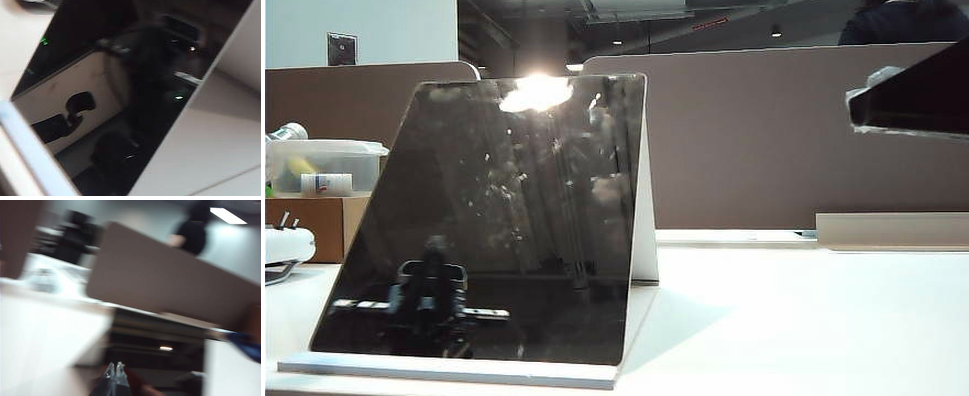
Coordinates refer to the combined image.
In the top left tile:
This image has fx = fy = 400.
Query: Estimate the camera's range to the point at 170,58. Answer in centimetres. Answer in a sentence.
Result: The point at 170,58 has a depth from the camera of 31 cm.
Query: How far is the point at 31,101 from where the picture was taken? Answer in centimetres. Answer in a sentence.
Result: The point at 31,101 sits 39 cm from the camera.
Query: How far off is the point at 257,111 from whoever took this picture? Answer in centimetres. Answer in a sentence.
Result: From the viewpoint of this photo, the point at 257,111 is 41 cm away.
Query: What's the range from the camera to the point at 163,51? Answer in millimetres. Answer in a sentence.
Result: The point at 163,51 has a depth from the camera of 319 mm.
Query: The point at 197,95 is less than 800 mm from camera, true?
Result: yes
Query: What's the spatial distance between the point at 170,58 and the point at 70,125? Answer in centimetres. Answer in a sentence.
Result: In the real scene, the point at 170,58 and the point at 70,125 are separated by 12 cm, point to point.
